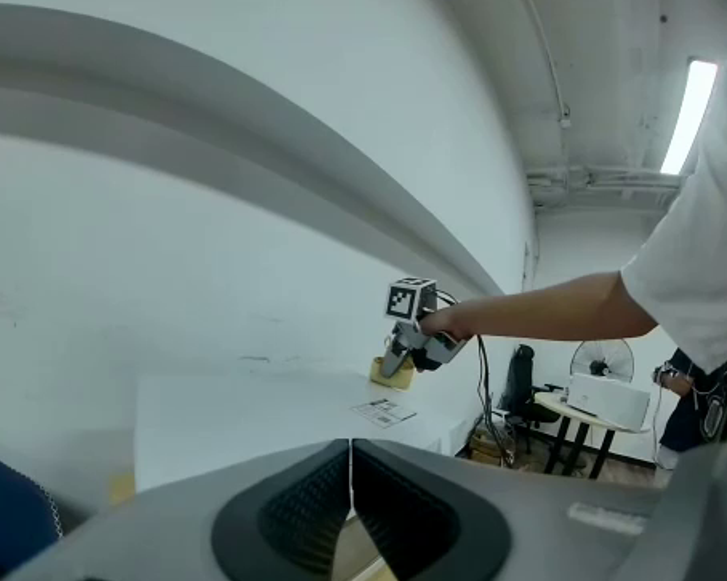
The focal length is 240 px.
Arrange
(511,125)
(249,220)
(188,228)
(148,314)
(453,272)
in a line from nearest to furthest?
(148,314) < (188,228) < (249,220) < (453,272) < (511,125)

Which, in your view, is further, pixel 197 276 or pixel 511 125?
pixel 511 125

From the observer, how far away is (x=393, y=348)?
43.3 cm

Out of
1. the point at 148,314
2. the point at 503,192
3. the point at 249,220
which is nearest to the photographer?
the point at 148,314

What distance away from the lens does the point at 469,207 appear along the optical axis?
3.466ft

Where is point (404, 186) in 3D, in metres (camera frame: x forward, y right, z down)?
(0.662, 0.115, -0.292)

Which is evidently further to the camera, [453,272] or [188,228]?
[453,272]

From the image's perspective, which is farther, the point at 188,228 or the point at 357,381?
the point at 357,381

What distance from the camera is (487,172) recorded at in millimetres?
1296

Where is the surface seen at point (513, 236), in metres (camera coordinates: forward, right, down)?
(1.856, 1.231, -0.473)

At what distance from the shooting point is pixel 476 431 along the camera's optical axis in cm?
212.4

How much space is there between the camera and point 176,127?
1.201 ft

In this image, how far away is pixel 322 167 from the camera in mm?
607

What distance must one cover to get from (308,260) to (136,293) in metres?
0.397

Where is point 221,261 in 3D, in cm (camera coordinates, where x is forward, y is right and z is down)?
(45.8, -29.3, -6.7)

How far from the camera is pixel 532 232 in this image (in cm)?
291.3

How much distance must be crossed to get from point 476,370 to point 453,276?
40.94 inches

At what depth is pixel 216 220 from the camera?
1.468 feet

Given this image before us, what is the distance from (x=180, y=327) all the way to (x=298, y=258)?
319mm

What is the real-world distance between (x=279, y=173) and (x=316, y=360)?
500mm

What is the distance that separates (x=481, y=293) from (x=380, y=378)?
4.940ft

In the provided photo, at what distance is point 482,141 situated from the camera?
48.96 inches

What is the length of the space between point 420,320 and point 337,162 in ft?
1.454
